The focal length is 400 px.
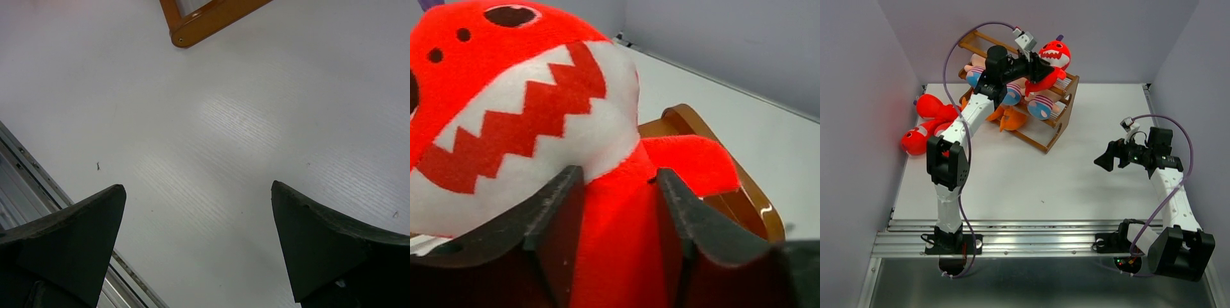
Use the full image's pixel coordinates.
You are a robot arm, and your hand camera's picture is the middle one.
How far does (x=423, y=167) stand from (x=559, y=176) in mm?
42

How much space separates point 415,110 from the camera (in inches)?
5.04

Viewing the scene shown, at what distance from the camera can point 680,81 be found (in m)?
0.722

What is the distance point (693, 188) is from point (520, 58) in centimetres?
7.8

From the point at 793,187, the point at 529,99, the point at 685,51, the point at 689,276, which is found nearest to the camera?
the point at 689,276

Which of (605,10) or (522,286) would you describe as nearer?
(522,286)

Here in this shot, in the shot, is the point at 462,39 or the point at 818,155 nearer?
the point at 462,39

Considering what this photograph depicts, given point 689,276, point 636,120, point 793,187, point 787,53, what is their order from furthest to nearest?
point 787,53 > point 793,187 > point 636,120 > point 689,276

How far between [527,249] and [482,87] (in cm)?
6.5

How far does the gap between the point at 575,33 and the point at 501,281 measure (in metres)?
0.097

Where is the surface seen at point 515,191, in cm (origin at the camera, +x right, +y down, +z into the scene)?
(-3.2, 1.2, 12.9)

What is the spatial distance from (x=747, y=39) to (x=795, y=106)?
0.163 metres

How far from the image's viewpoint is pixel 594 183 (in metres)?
0.136

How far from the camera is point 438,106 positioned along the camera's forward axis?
12.6 cm

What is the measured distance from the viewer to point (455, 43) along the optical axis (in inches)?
5.16

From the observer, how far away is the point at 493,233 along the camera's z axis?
0.087 metres

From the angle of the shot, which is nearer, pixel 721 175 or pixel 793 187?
pixel 721 175

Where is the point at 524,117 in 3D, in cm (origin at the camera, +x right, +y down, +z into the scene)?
(-2.9, -1.2, 12.6)

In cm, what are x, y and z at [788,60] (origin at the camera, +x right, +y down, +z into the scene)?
(31.0, -16.6, 68.0)

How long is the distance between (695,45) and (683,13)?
66mm

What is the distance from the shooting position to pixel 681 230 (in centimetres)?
8.7

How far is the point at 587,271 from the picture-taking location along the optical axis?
0.420 feet

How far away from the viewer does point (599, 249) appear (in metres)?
0.130
